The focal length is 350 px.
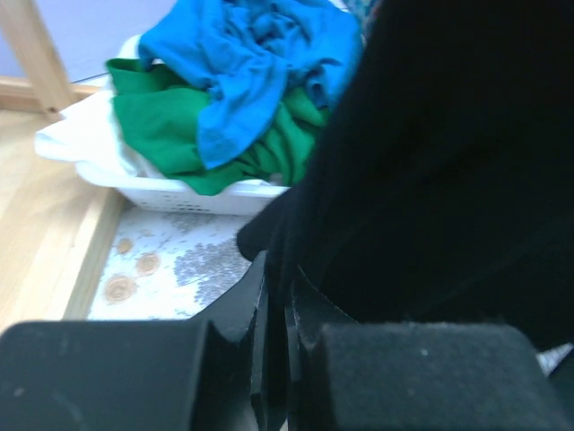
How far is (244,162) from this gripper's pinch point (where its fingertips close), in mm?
214

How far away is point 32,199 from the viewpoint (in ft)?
1.424

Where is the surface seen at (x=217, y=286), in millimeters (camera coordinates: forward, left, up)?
(403, 71, -78)

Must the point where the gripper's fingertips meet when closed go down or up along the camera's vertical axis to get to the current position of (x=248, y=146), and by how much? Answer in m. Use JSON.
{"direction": "up", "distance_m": 0.084}

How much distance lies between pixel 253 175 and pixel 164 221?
15.1 centimetres

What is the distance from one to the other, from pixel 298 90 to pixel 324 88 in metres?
0.031

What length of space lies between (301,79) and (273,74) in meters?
0.028

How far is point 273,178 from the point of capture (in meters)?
0.371

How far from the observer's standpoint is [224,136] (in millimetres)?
307

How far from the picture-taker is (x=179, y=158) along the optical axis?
0.334m

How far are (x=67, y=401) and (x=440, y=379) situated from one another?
32mm

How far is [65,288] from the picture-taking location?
0.333 metres

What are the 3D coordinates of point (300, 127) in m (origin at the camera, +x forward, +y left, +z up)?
(0.362, -0.022, 0.094)

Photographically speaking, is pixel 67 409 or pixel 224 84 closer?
pixel 67 409

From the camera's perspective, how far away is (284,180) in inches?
14.28

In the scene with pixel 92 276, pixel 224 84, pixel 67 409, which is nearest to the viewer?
pixel 67 409

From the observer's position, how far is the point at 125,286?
39.2 centimetres

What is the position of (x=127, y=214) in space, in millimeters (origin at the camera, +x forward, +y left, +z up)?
(442, 192, 6)

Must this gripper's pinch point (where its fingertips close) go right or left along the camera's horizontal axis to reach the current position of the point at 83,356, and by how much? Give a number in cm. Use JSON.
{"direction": "left", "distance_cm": 1.7}

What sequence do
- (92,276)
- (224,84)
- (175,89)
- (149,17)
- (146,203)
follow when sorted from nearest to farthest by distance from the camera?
1. (224,84)
2. (175,89)
3. (92,276)
4. (146,203)
5. (149,17)

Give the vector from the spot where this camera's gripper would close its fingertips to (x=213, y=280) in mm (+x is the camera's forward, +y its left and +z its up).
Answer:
(257, 75, -53)

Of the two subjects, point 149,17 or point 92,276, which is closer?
point 92,276

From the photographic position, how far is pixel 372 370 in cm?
3.2

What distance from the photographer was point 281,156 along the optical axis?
1.138ft

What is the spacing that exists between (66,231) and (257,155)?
0.832 feet

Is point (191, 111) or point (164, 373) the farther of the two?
point (191, 111)

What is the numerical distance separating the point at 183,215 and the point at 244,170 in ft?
0.461
